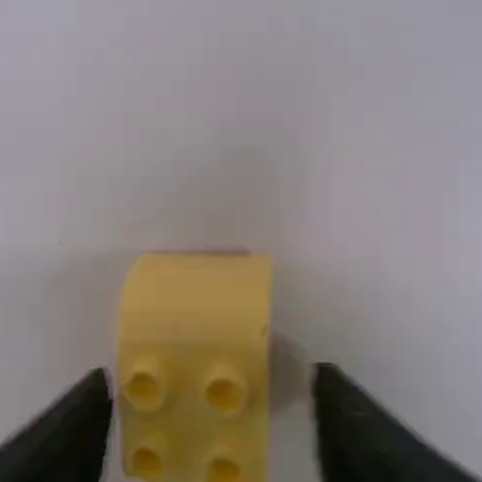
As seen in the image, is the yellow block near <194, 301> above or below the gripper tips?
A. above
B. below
A
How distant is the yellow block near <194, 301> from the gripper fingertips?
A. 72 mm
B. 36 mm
B
